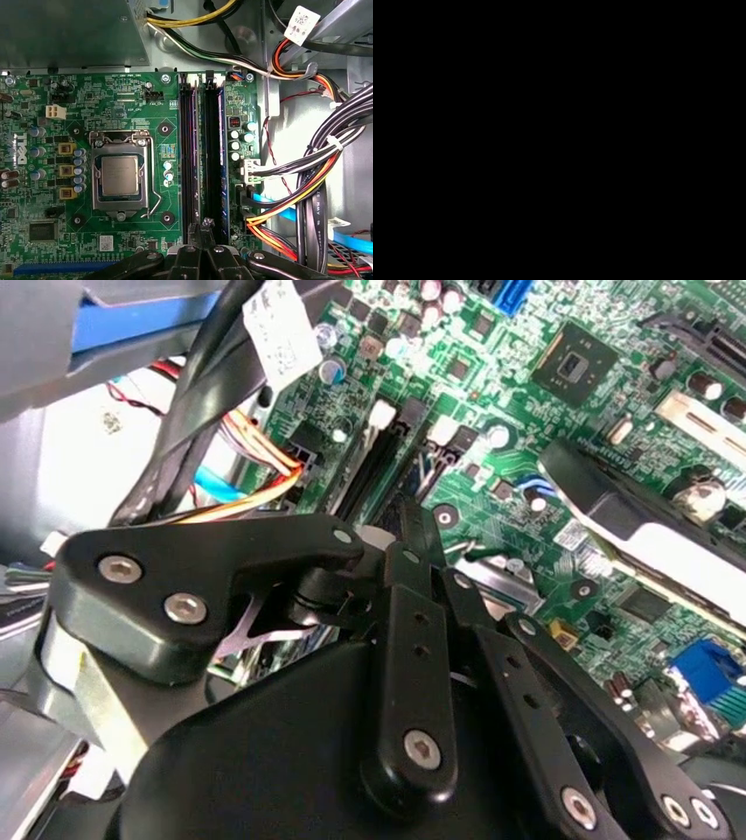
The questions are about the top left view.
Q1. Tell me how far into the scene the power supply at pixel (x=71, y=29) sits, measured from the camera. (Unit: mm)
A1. 144 mm

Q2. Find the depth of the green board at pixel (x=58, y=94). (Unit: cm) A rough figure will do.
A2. 19 cm

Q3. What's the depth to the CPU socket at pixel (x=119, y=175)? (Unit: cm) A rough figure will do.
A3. 19 cm

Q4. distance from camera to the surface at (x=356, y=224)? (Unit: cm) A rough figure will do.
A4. 22 cm

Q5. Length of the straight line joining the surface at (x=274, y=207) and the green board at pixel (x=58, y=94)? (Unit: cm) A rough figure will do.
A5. 19 cm

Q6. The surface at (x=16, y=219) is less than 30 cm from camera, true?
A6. yes

